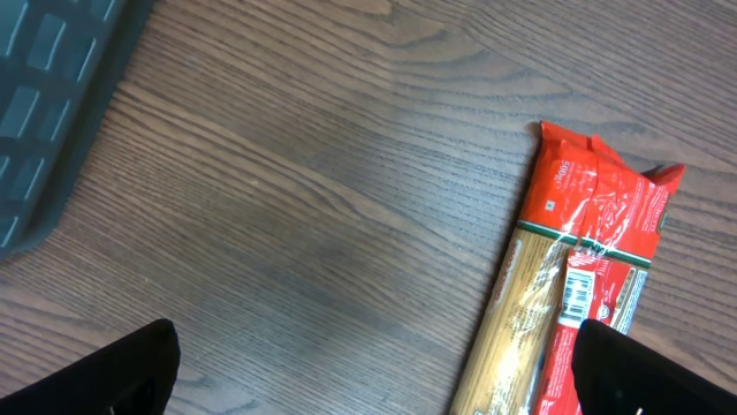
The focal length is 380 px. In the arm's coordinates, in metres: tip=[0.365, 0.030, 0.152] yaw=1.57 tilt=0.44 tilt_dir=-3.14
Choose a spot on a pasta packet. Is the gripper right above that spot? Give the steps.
Pasta packet: at (594, 205)
Spot straight below the gripper: (369, 253)
Error right in the image ≈ 0.130 m
Error up in the image ≈ 0.034 m
Image right, in the arm's axes = (cos(yaw), sin(yaw)) = (cos(1.57), sin(1.57)) = (0.001, 1.000)
Image up, in the arm's axes = (-sin(yaw), cos(yaw)) = (-1.000, 0.001)
Move = error right × image right + error up × image up = 0.130 × (0.001, 1.000) + 0.034 × (-1.000, 0.001) = (-0.034, 0.130) m
Target = tip + move = (0.365, 0.030) + (-0.034, 0.130) = (0.331, 0.160) m
Length of the move = √((-0.034)² + 0.130²) = 0.134 m
Lined up (within 0.02 m)? 0.134 ≥ 0.02, so no
